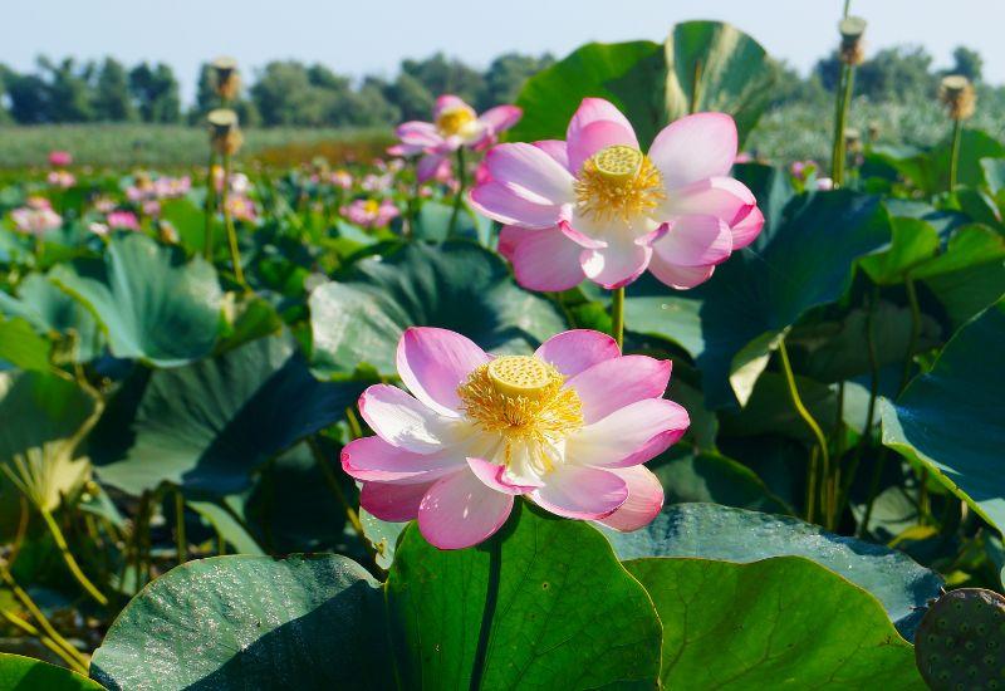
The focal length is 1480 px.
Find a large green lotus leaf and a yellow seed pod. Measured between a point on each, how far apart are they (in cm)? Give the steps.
Large green lotus leaf: at (784, 542), depth: about 93.7 cm
Yellow seed pod: at (520, 376), depth: about 83.4 cm
Difference across the image: about 20.0 cm
Depth difference = 93.7 - 83.4 = 10.3 cm
Total distance = sqrt(difference across the image^2 + depth difference^2) = sqrt(20.0^2 + 10.3^2) = 22.5 cm
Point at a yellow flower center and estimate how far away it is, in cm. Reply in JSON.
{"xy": [523, 405], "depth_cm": 82.8}
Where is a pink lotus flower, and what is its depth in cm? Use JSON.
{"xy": [513, 434], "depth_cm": 83.5}
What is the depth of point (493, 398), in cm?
83.9
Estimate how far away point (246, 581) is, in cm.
85.7
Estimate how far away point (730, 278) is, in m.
1.40
